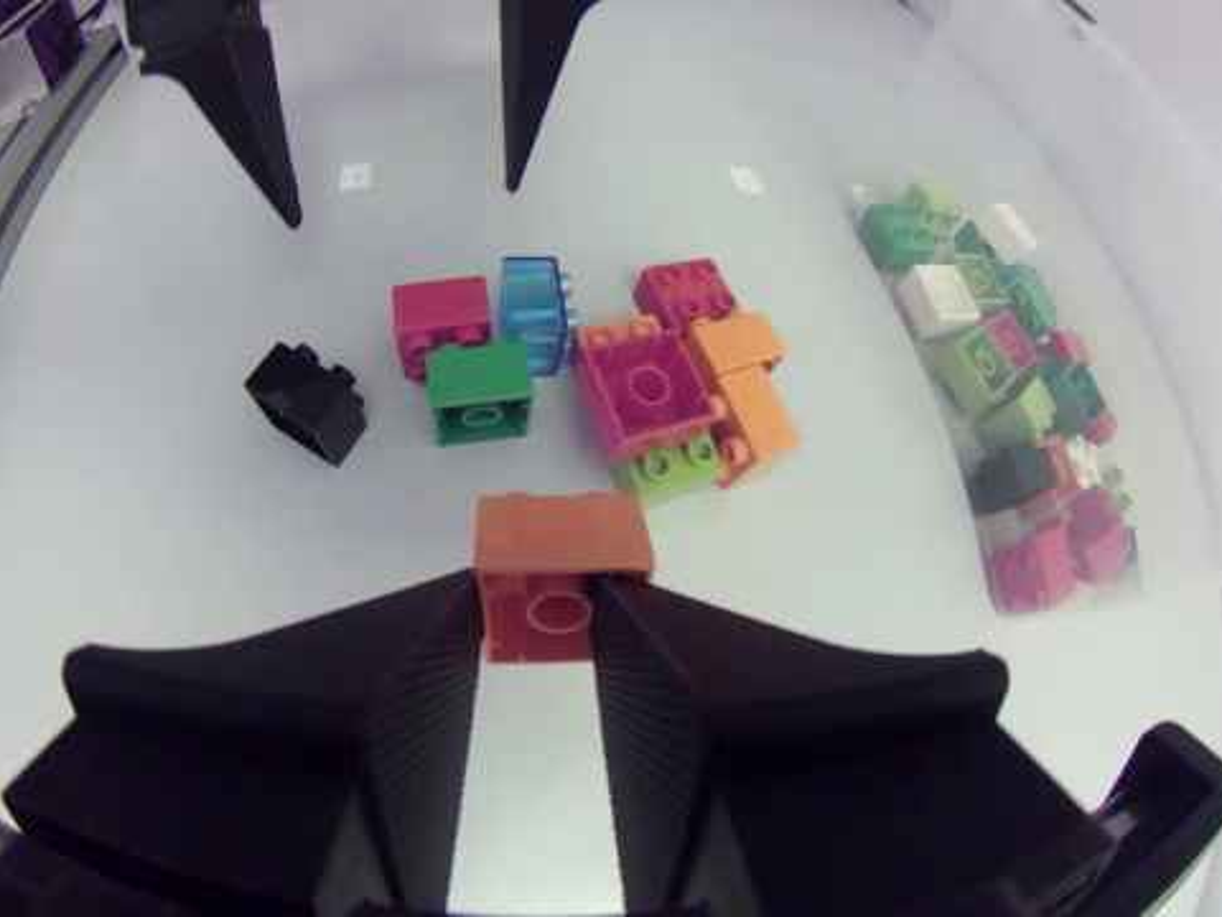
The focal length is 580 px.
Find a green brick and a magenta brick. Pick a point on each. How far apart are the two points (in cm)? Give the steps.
Green brick: at (479, 380), depth ≈ 17.3 cm
Magenta brick: at (441, 306), depth ≈ 18.3 cm
Gap across the image ≈ 2.9 cm
Depth gap = 18.3 - 17.3 = 1.0 cm
Total distance = sqrt(gap across the image^2 + depth gap^2) = sqrt(2.9^2 + 1.0^2) = 3.1 cm
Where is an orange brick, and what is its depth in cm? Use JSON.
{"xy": [757, 436], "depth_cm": 17.6}
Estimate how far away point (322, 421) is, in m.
0.164
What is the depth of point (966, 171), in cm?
17.8
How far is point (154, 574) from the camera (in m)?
0.165
